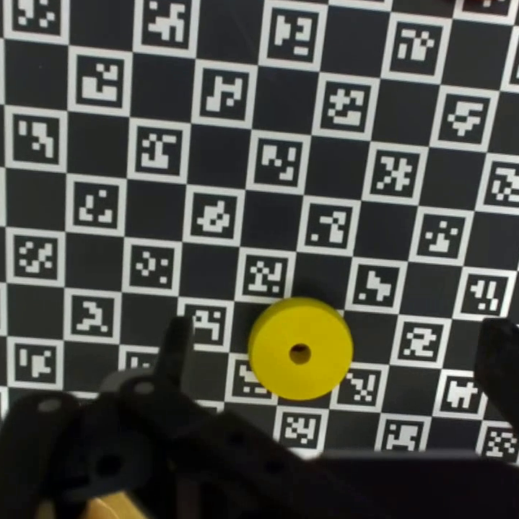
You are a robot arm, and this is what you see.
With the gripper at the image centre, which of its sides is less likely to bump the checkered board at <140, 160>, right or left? right
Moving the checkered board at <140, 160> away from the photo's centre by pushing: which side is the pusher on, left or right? right
